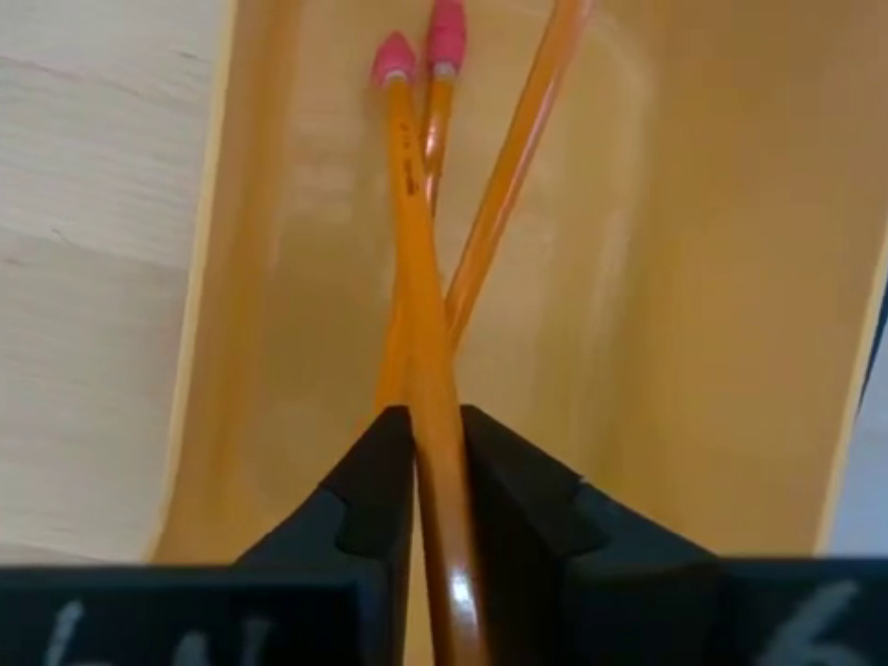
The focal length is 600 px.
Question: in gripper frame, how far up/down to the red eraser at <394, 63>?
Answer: 66 mm up.

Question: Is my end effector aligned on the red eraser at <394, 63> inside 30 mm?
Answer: No.

